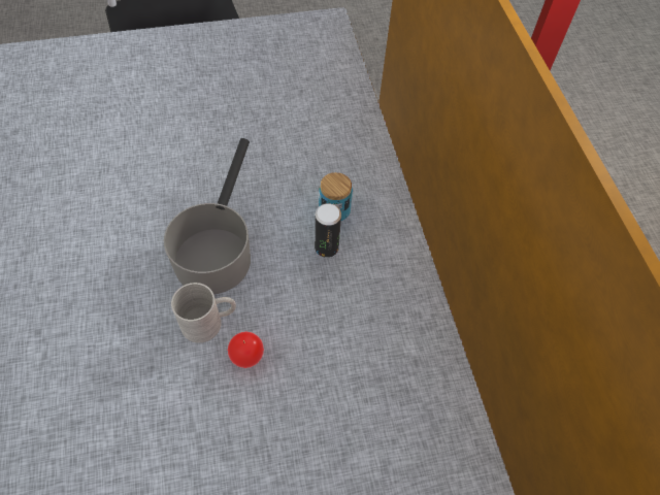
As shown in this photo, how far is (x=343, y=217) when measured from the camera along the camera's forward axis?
1.359 meters

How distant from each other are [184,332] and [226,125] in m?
0.580

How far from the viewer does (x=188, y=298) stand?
1199mm

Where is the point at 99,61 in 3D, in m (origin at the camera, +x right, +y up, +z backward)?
(-0.621, 0.501, -1.629)

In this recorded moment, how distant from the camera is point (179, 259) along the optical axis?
4.275 ft

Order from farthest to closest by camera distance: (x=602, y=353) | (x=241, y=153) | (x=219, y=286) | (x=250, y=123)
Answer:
1. (x=250, y=123)
2. (x=241, y=153)
3. (x=219, y=286)
4. (x=602, y=353)

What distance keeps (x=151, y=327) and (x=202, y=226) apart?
24.8cm

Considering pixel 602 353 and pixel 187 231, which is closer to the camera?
pixel 602 353

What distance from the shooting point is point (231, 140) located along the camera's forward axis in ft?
4.896

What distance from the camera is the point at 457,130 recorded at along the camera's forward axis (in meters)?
1.464

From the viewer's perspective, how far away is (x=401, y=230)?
4.479 ft

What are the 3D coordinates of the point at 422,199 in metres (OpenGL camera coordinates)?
(0.280, 0.145, -1.834)

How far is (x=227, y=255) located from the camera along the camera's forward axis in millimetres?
1312

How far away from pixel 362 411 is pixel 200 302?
39.0cm

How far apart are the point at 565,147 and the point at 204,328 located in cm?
72.5

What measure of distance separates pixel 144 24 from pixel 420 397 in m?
1.635

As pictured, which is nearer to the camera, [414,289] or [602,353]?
[602,353]

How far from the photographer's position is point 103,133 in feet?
4.897

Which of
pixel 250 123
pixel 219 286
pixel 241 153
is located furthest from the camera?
pixel 250 123

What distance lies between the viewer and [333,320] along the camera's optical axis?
124.2 centimetres

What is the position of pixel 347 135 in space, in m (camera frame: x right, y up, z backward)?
(0.043, 0.280, -1.513)

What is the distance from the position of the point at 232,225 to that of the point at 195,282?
16.3 centimetres
